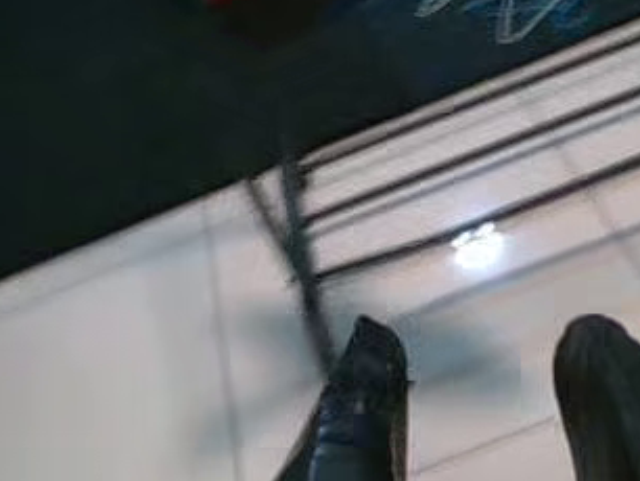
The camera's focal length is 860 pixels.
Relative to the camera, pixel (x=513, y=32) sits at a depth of 136 centimetres.
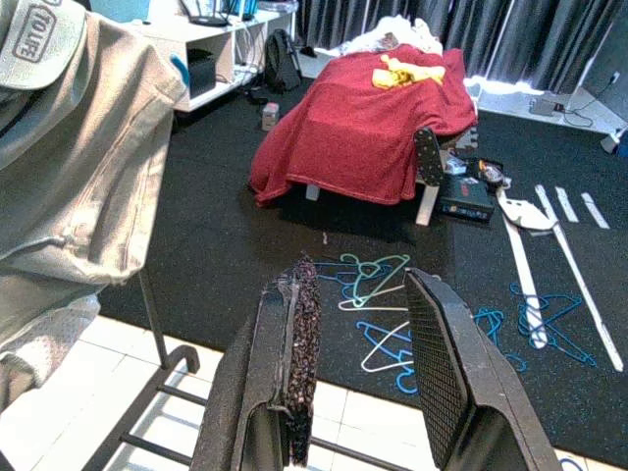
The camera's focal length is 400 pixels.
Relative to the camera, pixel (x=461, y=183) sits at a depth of 163 centimetres.
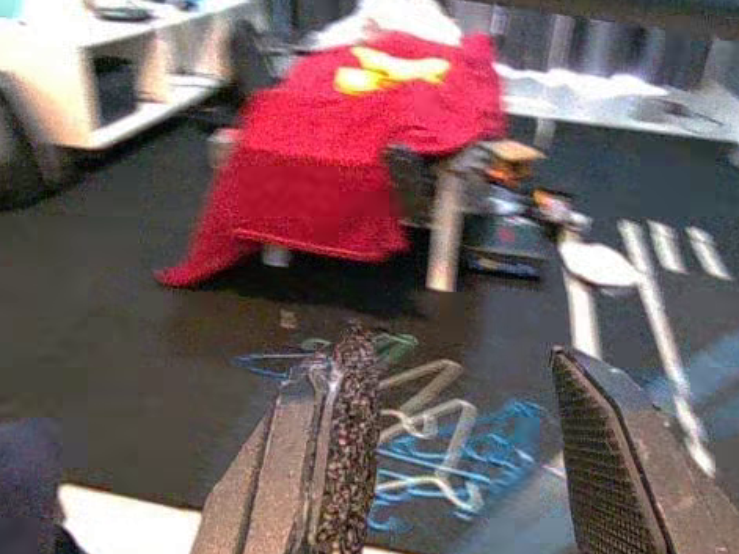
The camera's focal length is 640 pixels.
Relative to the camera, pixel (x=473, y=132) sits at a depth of 136 centimetres.
